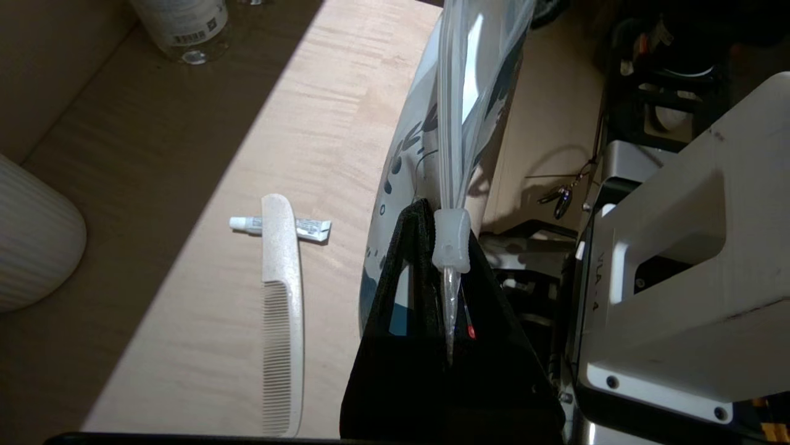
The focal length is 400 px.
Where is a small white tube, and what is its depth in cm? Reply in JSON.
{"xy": [308, 229], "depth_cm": 29.7}
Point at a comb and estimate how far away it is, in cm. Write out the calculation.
Pixel: (281, 309)
Edge pixels: (262, 315), (303, 315)
Size in the image = 303 - 262 = 41 px
Real size: about 2.9 cm
Distance from the camera = focal length * real size / size in the image = 400 * 2.9 / 41 = 28.3 cm
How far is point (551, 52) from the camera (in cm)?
147.6
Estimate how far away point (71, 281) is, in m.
0.280
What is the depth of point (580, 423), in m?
0.357
